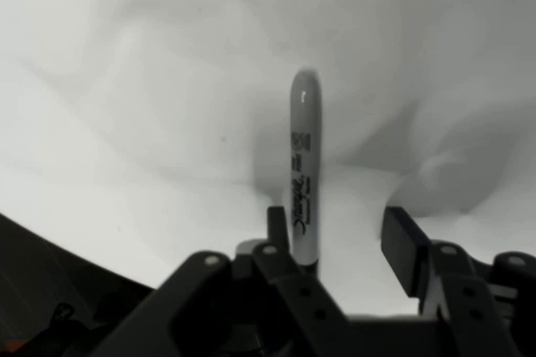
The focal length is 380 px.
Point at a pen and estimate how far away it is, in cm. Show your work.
Location: (306, 167)
Endpoints: (291, 167), (320, 167)
Apparent size = 320 - 291 = 29 px
Actual size ≈ 1.2 cm
Depth = focal length * actual size / apparent size = 380 * 1.2 / 29 = 15.7 cm
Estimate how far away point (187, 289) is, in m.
0.104
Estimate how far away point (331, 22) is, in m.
0.133
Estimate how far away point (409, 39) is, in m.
0.132
